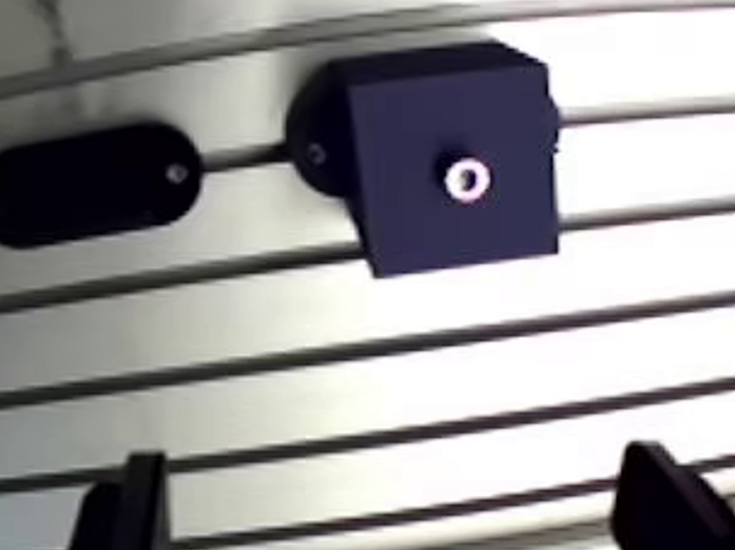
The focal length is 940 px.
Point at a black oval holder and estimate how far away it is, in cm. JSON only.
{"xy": [86, 185], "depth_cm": 38.9}
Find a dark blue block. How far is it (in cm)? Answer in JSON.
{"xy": [447, 151], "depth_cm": 32.4}
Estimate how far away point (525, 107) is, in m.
0.316
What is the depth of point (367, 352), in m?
0.443
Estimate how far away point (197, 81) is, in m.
0.384
